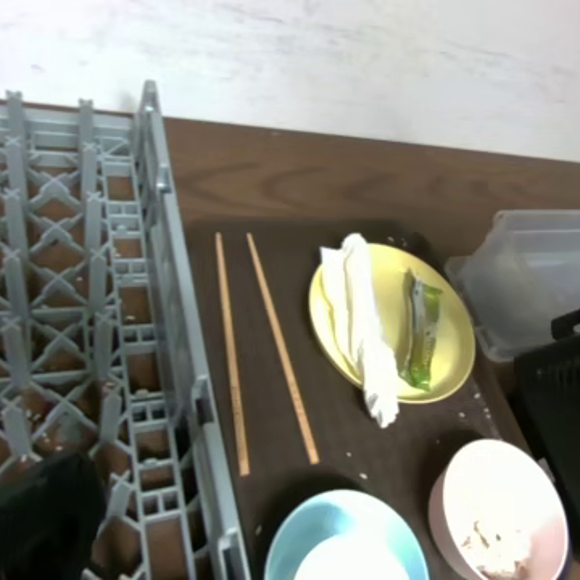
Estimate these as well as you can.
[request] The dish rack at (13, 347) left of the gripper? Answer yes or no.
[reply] Yes
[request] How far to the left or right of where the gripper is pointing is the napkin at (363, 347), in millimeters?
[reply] Just about 23 mm to the right.
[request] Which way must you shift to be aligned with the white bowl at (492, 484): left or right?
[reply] Right!
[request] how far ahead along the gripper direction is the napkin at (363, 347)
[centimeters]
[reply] Around 33.4 cm to go.
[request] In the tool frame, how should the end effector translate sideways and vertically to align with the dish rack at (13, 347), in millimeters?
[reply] In the end effector's frame, pointing the fingers straight at the dish rack at (13, 347) calls for a shift of 220 mm to the left and 118 mm down.
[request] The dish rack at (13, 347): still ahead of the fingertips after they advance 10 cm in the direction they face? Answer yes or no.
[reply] Yes
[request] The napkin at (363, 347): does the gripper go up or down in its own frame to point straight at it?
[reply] To aim directly at the napkin at (363, 347), the end effector must shift, in its own frame, down.
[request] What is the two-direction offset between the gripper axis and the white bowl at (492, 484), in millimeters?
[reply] The gripper should go 138 mm to the right and 288 mm down.
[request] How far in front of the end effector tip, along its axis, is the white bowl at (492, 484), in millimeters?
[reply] Still 272 mm.
